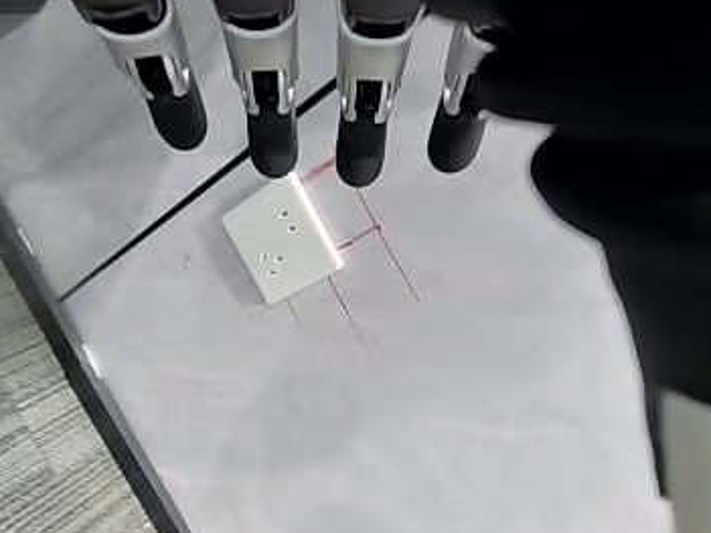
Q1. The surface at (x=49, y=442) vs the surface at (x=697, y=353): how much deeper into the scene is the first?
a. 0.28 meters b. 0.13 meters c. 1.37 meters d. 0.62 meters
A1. d. 0.62 meters

